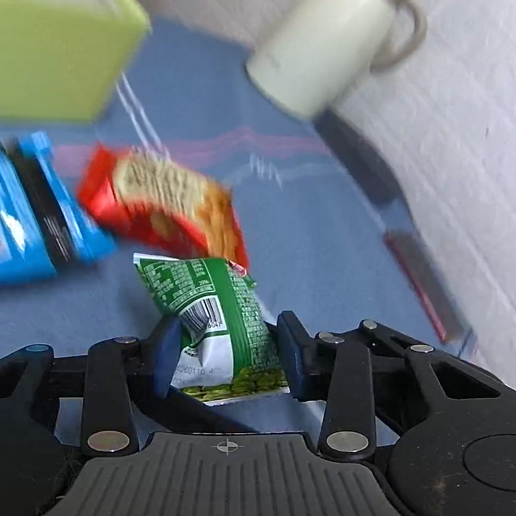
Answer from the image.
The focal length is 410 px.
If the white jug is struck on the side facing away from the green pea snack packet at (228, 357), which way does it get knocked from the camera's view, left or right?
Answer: left
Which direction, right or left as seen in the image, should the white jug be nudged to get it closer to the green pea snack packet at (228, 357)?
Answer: left
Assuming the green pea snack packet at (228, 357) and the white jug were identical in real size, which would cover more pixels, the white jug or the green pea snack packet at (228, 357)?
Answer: the green pea snack packet
